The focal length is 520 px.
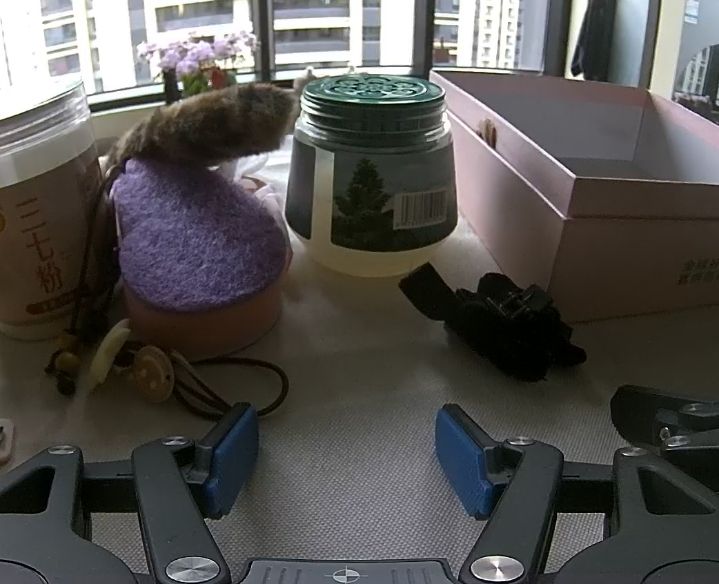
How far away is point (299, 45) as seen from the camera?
7.120 ft

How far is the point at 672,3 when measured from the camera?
151.6 centimetres

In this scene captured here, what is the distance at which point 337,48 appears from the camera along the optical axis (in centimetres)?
222.3

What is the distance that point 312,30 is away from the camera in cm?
214.1

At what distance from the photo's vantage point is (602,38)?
197.4 cm

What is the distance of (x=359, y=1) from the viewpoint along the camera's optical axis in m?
2.103

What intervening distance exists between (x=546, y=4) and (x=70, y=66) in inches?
92.18

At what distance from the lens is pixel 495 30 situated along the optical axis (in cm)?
231.1

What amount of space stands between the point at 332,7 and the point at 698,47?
1584mm

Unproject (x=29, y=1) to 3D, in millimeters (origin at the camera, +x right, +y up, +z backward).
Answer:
(-1483, 1317, -1683)

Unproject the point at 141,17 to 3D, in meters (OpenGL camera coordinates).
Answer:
(-0.968, 1.231, -1.908)

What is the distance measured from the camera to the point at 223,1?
1967 mm

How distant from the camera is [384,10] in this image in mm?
2150

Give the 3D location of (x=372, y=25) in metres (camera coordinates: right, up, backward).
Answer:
(0.069, 1.255, -2.183)
